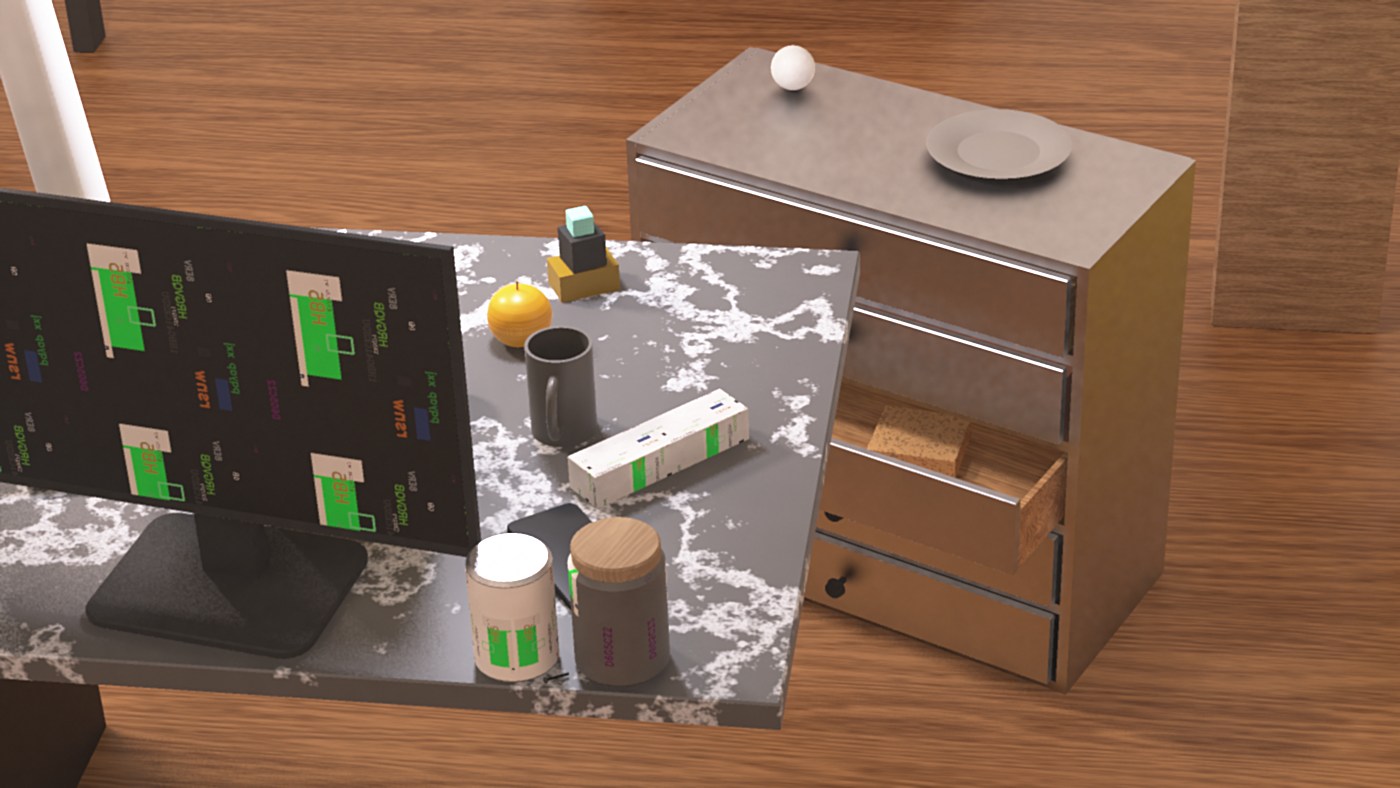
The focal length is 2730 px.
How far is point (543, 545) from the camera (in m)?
2.33
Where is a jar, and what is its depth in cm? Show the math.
Position in the image: (619, 601)
Edges: (614, 517), (623, 685)
Span in the image = √((623 - 614)² + (685 - 517)²) = 168 px
Actual span ≈ 14.4 cm
Distance = focal length × actual span / span in the image = 2730 × 14.4 / 168 = 234.0 cm
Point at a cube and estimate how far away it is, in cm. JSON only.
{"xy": [580, 221], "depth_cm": 283.3}
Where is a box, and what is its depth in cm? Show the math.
Position in the image: (658, 448)
Edges: (571, 487), (747, 408)
Span in the image = √((747 - 571)² + (487 - 408)²) = 193 px
Actual span ≈ 19.0 cm
Distance = focal length × actual span / span in the image = 2730 × 19.0 / 193 = 268.8 cm
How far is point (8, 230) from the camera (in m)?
2.31
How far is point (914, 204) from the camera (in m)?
3.27
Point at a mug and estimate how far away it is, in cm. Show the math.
Position in the image: (561, 386)
Edges: (556, 326), (566, 446)
Span in the image = √((566 - 556)² + (446 - 326)²) = 120 px
Actual span ≈ 11.8 cm
Distance = focal length × actual span / span in the image = 2730 × 11.8 / 120 = 268.5 cm
